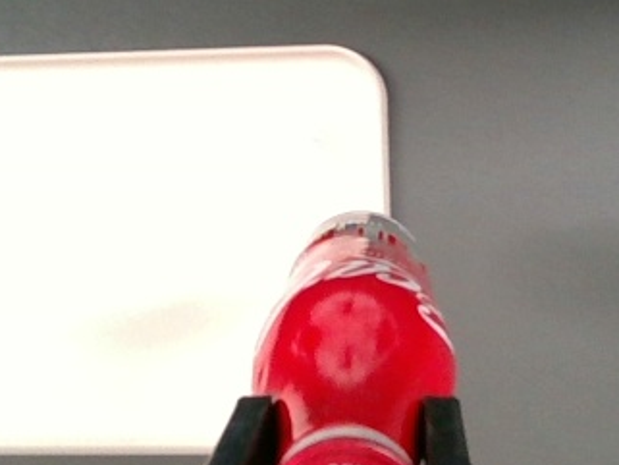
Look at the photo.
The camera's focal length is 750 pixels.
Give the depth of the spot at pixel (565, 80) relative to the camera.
~446 mm
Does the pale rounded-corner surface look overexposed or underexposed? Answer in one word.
Overexposed
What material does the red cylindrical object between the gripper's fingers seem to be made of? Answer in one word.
Metal
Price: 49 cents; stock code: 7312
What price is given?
The price given is 49 cents.
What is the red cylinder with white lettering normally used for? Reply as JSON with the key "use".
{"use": "holding a drink"}
